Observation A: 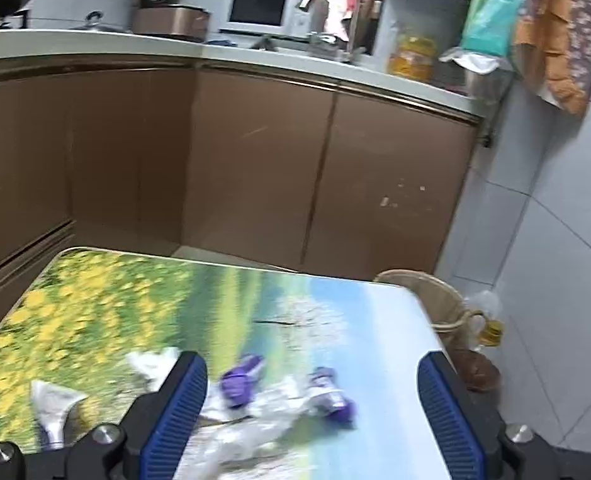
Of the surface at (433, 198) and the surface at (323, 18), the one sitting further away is the surface at (323, 18).
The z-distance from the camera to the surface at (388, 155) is 1.15 meters.
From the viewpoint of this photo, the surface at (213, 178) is 1.27 meters away.
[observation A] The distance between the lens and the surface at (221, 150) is 1.23 meters.
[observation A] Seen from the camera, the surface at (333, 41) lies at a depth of 1.44 meters.
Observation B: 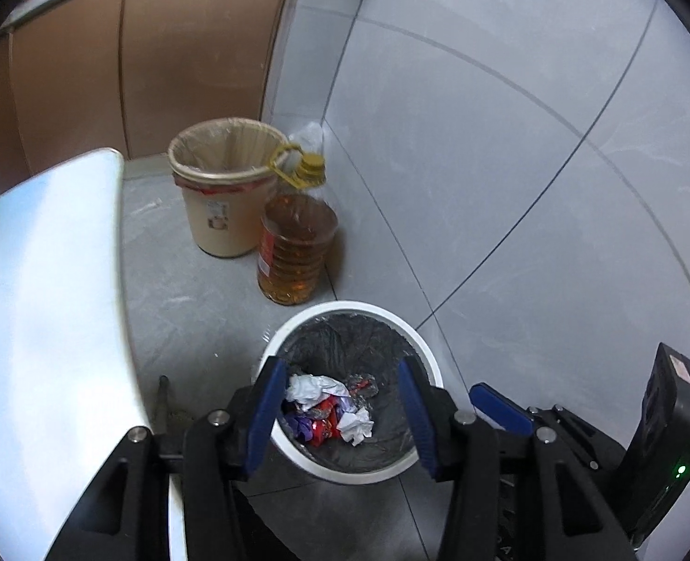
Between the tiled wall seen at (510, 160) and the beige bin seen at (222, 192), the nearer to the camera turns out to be the tiled wall.
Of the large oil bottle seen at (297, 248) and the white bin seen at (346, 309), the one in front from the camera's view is the white bin.
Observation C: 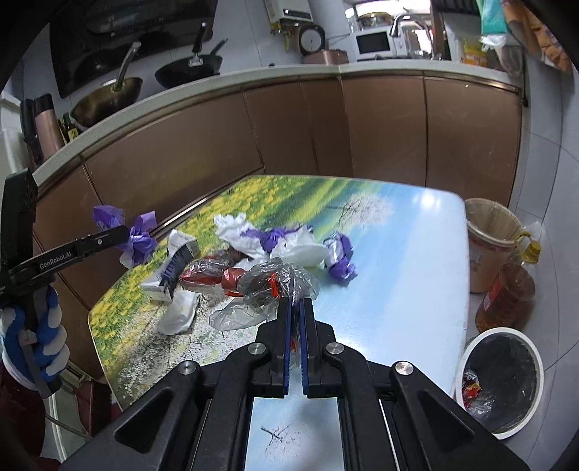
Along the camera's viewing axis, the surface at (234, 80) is 0.58 meters out.
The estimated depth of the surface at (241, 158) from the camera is 0.74 meters.
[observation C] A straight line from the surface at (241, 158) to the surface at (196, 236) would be 0.41 meters long.
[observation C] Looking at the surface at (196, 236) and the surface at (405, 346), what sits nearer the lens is the surface at (405, 346).
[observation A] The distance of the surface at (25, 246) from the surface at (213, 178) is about 0.76 meters.
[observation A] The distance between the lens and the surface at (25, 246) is 0.58 meters.
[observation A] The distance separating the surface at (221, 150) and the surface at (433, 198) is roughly 0.70 meters.
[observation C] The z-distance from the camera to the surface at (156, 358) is 0.22 meters.
